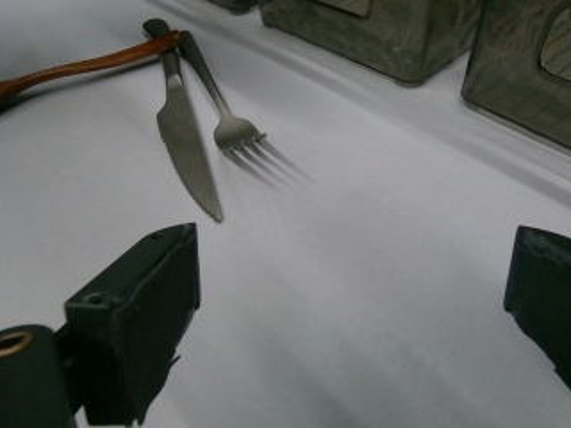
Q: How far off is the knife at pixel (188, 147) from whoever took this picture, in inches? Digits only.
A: 8.4
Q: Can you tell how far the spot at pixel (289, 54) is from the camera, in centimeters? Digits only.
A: 26.6
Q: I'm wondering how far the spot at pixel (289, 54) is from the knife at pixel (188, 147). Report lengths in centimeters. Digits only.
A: 10.7
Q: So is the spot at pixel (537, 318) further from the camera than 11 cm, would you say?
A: no
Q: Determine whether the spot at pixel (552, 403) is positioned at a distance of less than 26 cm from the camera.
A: yes
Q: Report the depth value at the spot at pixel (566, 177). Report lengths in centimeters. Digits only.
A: 16.5
